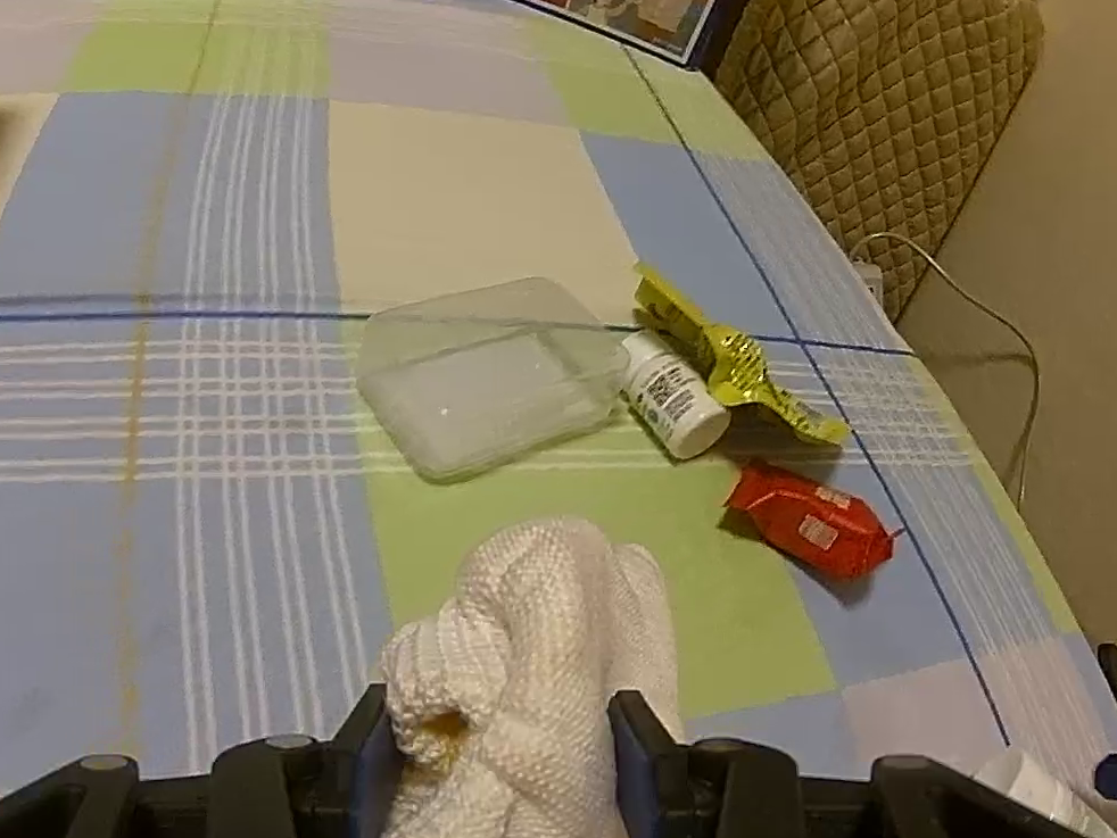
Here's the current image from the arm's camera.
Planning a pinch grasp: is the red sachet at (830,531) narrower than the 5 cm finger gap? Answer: Yes
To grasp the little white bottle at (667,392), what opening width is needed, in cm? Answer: 2.7
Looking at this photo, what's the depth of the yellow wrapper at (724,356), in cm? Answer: 31.1
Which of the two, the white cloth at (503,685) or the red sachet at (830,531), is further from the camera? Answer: red sachet
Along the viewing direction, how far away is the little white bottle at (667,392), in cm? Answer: 30.9
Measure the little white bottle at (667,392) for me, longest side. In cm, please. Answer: 5.2
